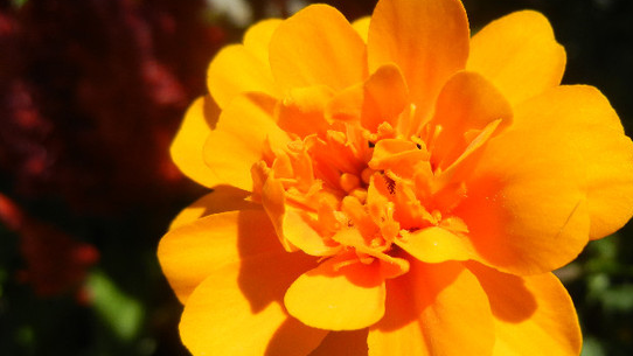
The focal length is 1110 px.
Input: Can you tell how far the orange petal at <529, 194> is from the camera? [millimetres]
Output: 93
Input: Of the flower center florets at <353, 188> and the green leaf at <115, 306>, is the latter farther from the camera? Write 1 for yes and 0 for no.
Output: 1
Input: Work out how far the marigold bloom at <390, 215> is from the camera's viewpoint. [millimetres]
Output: 96
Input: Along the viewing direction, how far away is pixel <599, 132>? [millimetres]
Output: 94
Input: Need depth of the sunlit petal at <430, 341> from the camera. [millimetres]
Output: 93
